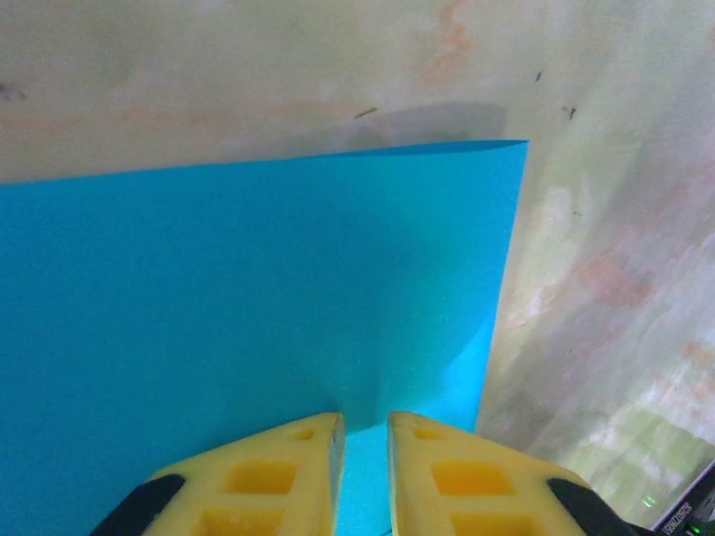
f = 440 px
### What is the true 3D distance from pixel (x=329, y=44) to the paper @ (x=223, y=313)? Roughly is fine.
Approximately 43 mm.

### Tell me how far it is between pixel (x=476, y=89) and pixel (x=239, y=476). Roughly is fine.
Approximately 81 mm.

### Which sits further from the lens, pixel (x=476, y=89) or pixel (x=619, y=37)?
Pixel (x=619, y=37).

